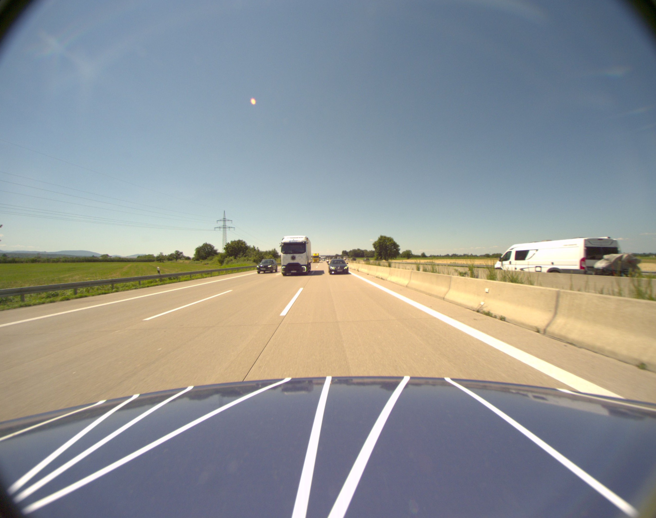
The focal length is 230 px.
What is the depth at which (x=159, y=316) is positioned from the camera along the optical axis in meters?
7.37

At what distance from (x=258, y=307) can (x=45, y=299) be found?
13.3m

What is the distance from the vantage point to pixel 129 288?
48.5ft

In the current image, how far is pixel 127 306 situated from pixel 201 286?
6.90 meters

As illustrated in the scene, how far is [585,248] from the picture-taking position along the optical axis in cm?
1139

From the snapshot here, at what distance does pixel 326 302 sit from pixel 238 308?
3120 millimetres

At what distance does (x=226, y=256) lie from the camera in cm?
7757

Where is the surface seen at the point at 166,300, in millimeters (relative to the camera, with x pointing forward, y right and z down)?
(10538, -7439, 1755)

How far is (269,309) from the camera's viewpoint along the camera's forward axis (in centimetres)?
776

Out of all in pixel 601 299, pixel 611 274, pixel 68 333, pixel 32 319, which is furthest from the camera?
pixel 611 274

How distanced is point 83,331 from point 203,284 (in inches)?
466

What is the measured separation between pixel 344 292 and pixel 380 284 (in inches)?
139

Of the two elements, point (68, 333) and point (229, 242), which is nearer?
point (68, 333)

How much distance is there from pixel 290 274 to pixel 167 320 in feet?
49.8

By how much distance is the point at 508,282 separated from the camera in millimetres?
7377

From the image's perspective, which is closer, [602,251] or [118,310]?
[118,310]

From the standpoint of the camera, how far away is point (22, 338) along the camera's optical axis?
5.54 m

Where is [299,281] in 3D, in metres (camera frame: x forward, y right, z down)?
(16.95, -2.17, 1.46)

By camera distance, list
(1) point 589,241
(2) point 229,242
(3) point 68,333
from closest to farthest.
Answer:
(3) point 68,333 < (1) point 589,241 < (2) point 229,242

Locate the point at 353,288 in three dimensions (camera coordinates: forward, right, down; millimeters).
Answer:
(12300, 1320, 1433)

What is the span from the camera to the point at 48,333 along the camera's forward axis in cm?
586

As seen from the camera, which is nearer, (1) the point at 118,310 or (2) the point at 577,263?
(1) the point at 118,310

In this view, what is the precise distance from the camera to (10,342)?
523cm
